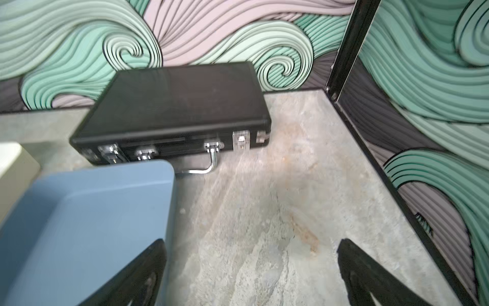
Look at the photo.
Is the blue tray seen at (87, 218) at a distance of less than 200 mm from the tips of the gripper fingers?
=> No
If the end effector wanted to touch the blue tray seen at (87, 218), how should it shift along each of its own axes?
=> Left 221 mm / down 93 mm / forward 108 mm
